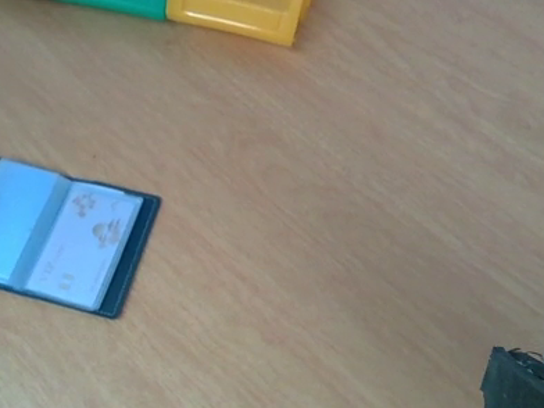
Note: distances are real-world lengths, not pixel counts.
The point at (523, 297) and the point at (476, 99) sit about 17.8cm from each other.
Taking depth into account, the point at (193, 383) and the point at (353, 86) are 28.6cm apart.
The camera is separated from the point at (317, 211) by 43.6cm.
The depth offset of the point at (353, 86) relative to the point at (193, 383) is 11.9cm.
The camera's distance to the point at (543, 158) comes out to 46.5cm.
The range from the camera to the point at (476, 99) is 49.1cm.
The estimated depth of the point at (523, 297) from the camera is 41.2cm.
